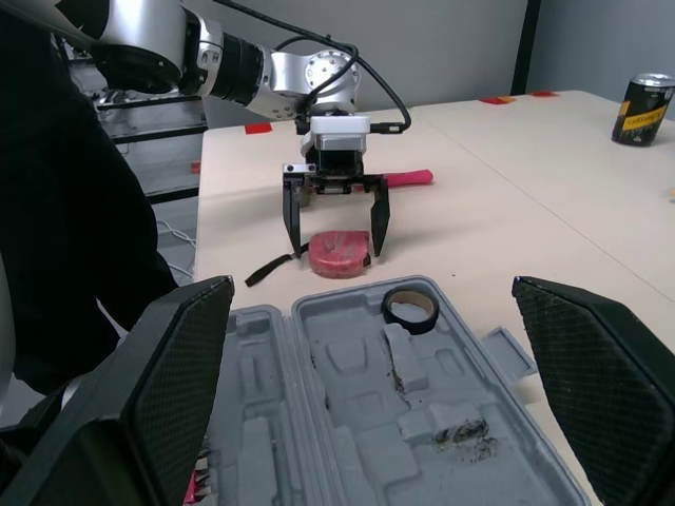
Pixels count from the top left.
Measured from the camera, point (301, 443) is 226 millimeters away.
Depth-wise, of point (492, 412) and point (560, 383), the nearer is point (560, 383).
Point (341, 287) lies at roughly 359 millimeters from the camera.
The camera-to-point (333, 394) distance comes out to 258 millimeters.
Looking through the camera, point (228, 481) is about 216 millimeters away.
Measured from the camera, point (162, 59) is 304 millimeters away.
